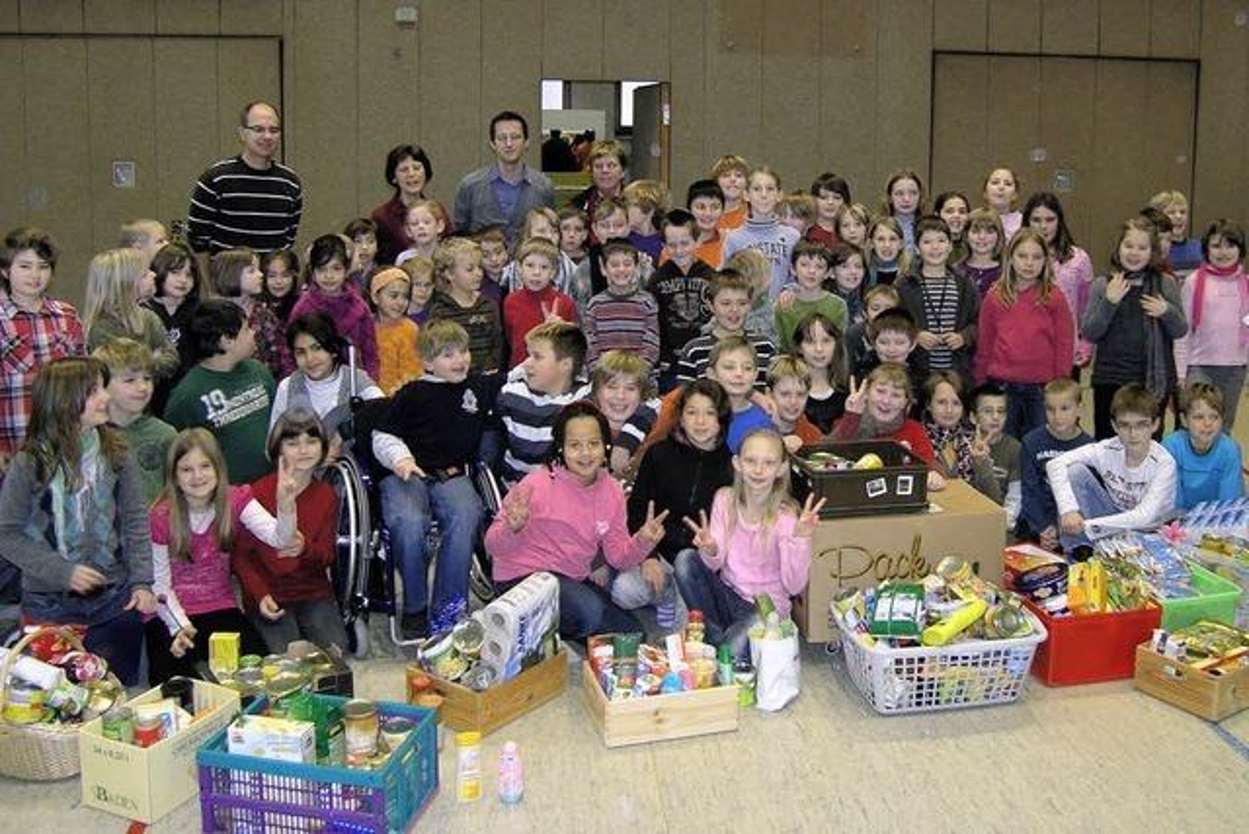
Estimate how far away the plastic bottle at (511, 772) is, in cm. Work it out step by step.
Edge pixels: (511, 741), (511, 804)
True span ≈ 16.7 cm
Span in the image = 804 − 741 = 63 px
Focal length ≈ 1320 px
Depth = focal length × true span ÷ span in the image = 1320 × 16.7 ÷ 63 = 349.9 cm
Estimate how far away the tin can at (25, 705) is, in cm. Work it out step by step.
Edge pixels: (2, 710), (47, 710)
True span ≈ 12.1 cm
Span in the image = 47 − 2 = 45 px
Depth = focal length × true span ÷ span in the image = 1320 × 12.1 ÷ 45 = 354.9 cm
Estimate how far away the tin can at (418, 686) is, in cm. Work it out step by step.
Edge pixels: (415, 665), (415, 703)
True span ≈ 11.4 cm
Span in the image = 703 − 665 = 38 px
Depth = focal length × true span ÷ span in the image = 1320 × 11.4 ÷ 38 = 396.0 cm
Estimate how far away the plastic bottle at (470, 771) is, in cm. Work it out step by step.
Edge pixels: (468, 731), (468, 801)
True span ≈ 18.6 cm
Span in the image = 801 − 731 = 70 px
Depth = focal length × true span ÷ span in the image = 1320 × 18.6 ÷ 70 = 350.7 cm
